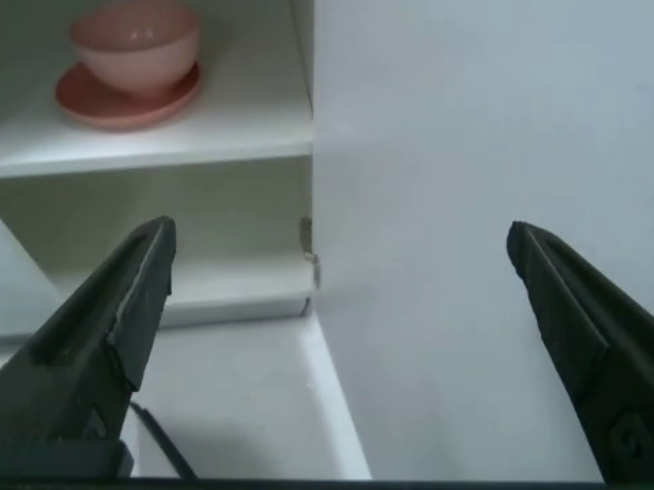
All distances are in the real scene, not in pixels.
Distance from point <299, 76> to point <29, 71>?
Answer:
0.341 m.
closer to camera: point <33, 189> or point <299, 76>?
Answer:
Point <299, 76>.
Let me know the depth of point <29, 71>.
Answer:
0.543 m.
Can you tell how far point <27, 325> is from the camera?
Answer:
0.668 m.
